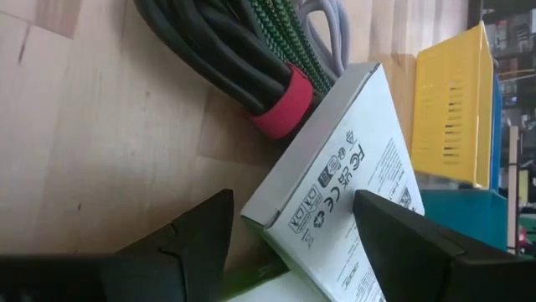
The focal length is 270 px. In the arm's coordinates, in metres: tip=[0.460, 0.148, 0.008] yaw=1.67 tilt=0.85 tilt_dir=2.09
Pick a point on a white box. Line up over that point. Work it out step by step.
White box: at (343, 193)
Going straight down, the gripper lands at: (295, 199)
Error right in the image ~ 0.001 m
Error up in the image ~ 0.005 m
Image right, in the arm's axes = (cos(yaw), sin(yaw)) = (cos(1.67), sin(1.67)) = (-0.099, 0.995)
Image up, in the arm's axes = (-sin(yaw), cos(yaw)) = (-0.995, -0.099)
Move = error right * image right + error up * image up = 0.001 * (-0.099, 0.995) + 0.005 * (-0.995, -0.099) = (-0.005, 0.001) m
Target = tip + move = (0.460, 0.148) + (-0.005, 0.001) = (0.455, 0.149) m
Length of the move = sqrt((-0.005)**2 + 0.001**2) = 0.005 m
Lined up before moving (within 0.02 m)? 0.005 < 0.02, so yes
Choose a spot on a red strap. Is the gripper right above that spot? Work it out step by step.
Red strap: at (284, 110)
Going straight down, the gripper lands at: (295, 199)
Error right in the image ~ -0.015 m
Error up in the image ~ 0.034 m
Image right, in the arm's axes = (cos(yaw), sin(yaw)) = (cos(1.67), sin(1.67)) = (-0.099, 0.995)
Image up, in the arm's axes = (-sin(yaw), cos(yaw)) = (-0.995, -0.099)
Move = error right * image right + error up * image up = -0.015 * (-0.099, 0.995) + 0.034 * (-0.995, -0.099) = (-0.032, -0.018) m
Target = tip + move = (0.460, 0.148) + (-0.032, -0.018) = (0.428, 0.130) m
Length of the move = sqrt((-0.032)**2 + (-0.018)**2) = 0.037 m
Lined up (within 0.02 m)? 0.037 >= 0.02, so no
